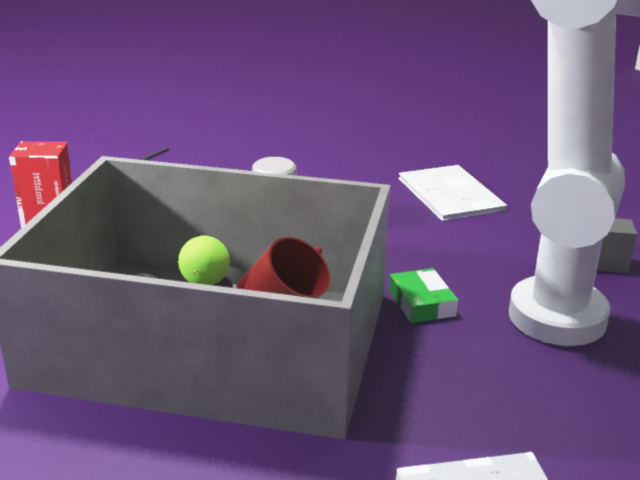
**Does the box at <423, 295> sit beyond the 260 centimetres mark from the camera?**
No

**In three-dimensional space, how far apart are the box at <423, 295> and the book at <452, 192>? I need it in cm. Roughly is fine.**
37 centimetres

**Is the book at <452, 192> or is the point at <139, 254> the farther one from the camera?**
The book at <452, 192>

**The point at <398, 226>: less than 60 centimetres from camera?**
No

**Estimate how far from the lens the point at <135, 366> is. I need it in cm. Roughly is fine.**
94 centimetres

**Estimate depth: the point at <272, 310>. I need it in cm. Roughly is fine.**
87 centimetres

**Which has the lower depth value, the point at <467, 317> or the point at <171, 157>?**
The point at <467, 317>

